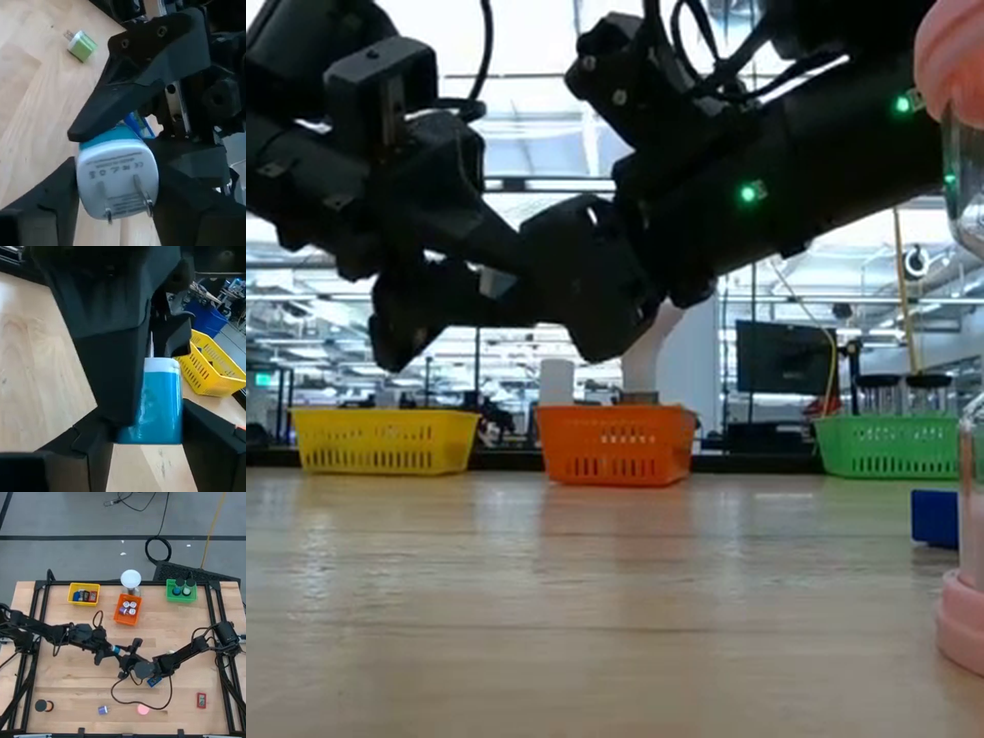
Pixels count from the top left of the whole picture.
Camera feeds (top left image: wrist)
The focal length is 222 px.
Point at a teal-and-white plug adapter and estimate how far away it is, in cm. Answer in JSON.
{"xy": [117, 167], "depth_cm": 8.1}
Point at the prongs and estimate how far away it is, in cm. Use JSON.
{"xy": [139, 186], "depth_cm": 8.1}
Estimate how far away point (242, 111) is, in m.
0.130
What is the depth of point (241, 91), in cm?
12.5
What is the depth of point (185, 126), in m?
0.141
